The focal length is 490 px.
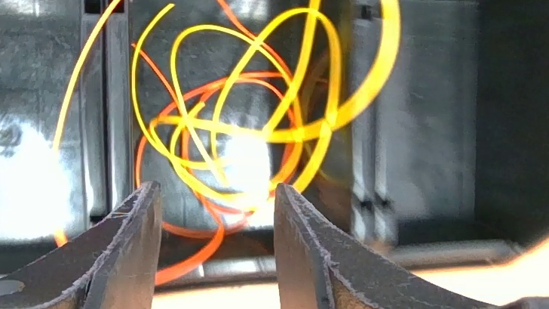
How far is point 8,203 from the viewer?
10.21 inches

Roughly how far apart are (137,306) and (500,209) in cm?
27.7

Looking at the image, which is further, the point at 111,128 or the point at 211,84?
the point at 211,84

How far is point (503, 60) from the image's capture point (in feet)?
1.02

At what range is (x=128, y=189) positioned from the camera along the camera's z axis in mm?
203

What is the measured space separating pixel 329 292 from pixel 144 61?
0.738ft

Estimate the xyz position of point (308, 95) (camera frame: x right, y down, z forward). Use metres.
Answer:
(0.018, -0.033, 0.273)

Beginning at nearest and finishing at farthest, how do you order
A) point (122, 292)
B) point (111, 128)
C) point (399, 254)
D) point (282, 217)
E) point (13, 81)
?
point (122, 292) → point (282, 217) → point (111, 128) → point (13, 81) → point (399, 254)

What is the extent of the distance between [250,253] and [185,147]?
71 mm

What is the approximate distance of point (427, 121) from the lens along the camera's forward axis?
33.0cm

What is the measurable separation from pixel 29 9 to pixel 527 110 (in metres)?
0.29

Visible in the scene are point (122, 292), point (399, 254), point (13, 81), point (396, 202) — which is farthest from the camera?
point (396, 202)

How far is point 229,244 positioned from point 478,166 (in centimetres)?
17.6

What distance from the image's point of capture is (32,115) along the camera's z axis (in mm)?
259

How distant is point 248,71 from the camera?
0.29 meters

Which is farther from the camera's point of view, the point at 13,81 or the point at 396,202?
the point at 396,202

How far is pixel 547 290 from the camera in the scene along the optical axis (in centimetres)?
37.4

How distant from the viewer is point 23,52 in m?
0.25

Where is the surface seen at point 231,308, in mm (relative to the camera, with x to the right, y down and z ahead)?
(-27, 96, 307)

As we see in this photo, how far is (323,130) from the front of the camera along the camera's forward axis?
0.26 meters

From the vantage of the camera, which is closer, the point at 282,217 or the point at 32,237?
the point at 282,217

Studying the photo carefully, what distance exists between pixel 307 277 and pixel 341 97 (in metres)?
0.16

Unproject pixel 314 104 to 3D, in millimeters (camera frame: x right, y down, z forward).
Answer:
(20, -27, 268)
